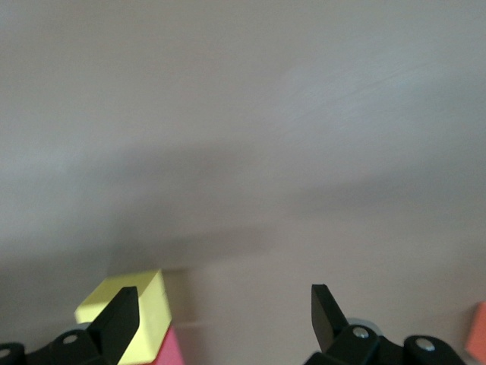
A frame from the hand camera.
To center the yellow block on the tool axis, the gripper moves 8.1 centimetres to the left and 10.1 centimetres down.
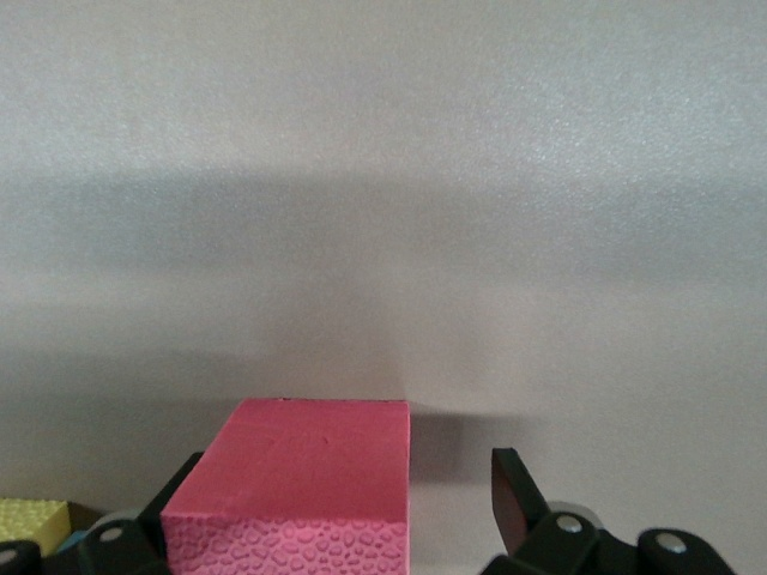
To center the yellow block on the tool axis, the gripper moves 11.6 centimetres to the left and 2.6 centimetres down.
